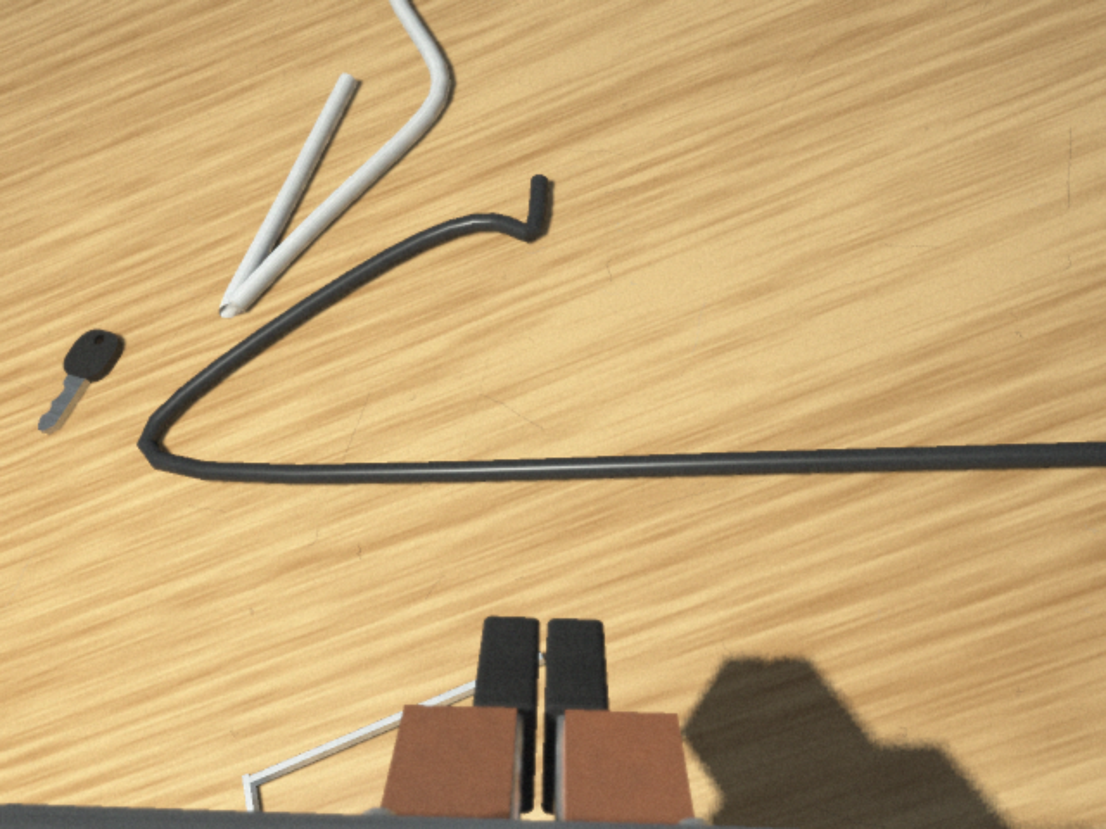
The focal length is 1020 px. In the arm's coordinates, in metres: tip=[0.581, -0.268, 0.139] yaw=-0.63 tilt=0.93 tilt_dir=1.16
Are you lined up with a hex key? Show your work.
Hex key: at (344, 743)
Going straight down, the gripper lands at: (620, 752)
Gap right in the image ≈ -0.066 m
Gap up in the image ≈ 0.004 m
Image right, in the arm's axes = (cos(yaw), sin(yaw)) = (cos(-0.63), sin(-0.63)) = (0.808, -0.589)
Image up, in the arm's axes = (-sin(yaw), cos(yaw)) = (0.589, 0.808)
Move = gap right × image right + gap up × image up = -0.066 × (0.808, -0.589) + 0.004 × (0.589, 0.808) = (-0.051, 0.042) m
Goal = tip + move = (0.581, -0.268) + (-0.051, 0.042) = (0.530, -0.226) m
Distance to move = √((-0.051)² + 0.042²) = 0.066 m
Lined up (within 0.02 m)? 0.066 ≥ 0.02, so no
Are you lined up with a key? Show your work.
Key: at (82, 372)
Going straight down, the gripper lands at: (620, 752)
Gap right in the image ≈ -0.174 m
Gap up in the image ≈ 0.125 m
Image right, in the arm's axes = (cos(yaw), sin(yaw)) = (cos(-0.63), sin(-0.63)) = (0.808, -0.589)
Image up, in the arm's axes = (-sin(yaw), cos(yaw)) = (0.589, 0.808)
Move = gap right × image right + gap up × image up = -0.174 × (0.808, -0.589) + 0.125 × (0.589, 0.808) = (-0.067, 0.203) m
Goal = tip + move = (0.581, -0.268) + (-0.067, 0.203) = (0.514, -0.065) m
Distance to move = √((-0.067)² + 0.203²) = 0.214 m
Lined up (within 0.02 m)? 0.214 ≥ 0.02, so no
